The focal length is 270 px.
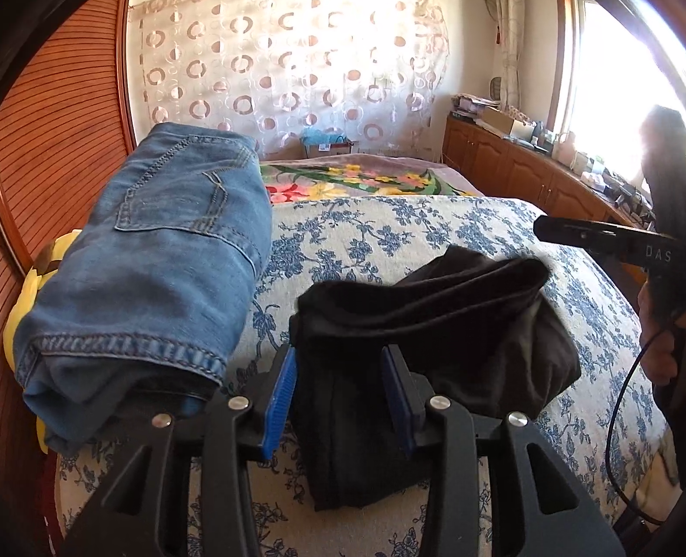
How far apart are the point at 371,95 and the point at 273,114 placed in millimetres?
718

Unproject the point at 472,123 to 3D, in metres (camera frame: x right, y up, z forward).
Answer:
(0.981, 1.184, 1.600)

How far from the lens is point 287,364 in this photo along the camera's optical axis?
0.310 ft

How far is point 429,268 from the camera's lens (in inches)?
8.98

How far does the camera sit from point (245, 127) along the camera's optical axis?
157.7 cm

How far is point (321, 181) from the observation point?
1.058 metres

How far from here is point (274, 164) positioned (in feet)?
3.718

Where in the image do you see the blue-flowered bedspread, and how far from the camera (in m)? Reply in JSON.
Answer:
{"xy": [386, 238], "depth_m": 0.281}

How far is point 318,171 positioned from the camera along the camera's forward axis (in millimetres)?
1113

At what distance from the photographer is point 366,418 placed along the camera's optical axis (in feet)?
0.403

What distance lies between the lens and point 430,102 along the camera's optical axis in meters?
1.669

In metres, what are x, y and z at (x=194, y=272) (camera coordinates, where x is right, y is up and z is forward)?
(-0.067, 0.003, 0.107)

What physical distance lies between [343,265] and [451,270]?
0.098m

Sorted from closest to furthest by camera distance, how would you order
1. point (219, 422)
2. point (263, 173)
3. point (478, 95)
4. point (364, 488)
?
point (219, 422) → point (364, 488) → point (263, 173) → point (478, 95)

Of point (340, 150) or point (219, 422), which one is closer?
point (219, 422)

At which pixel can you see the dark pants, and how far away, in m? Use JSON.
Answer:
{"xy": [438, 325], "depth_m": 0.146}

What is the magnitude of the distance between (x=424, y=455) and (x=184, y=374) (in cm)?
8.8

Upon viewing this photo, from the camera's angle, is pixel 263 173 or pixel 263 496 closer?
pixel 263 496

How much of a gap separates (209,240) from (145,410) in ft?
0.314
